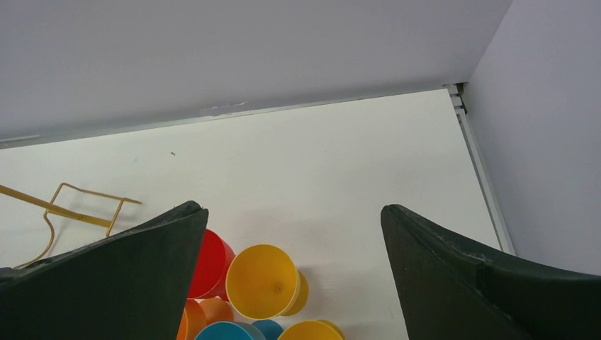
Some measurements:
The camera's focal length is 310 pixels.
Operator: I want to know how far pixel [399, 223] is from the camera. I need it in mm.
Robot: 122 millimetres.
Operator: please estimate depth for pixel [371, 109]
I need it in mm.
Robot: 619 millimetres.
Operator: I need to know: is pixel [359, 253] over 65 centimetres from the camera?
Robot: No.
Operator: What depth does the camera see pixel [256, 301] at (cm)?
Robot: 38.9 centimetres.
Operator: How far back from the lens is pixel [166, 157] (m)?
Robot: 0.643 metres.
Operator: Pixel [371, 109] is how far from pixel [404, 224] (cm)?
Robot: 53.4 centimetres.
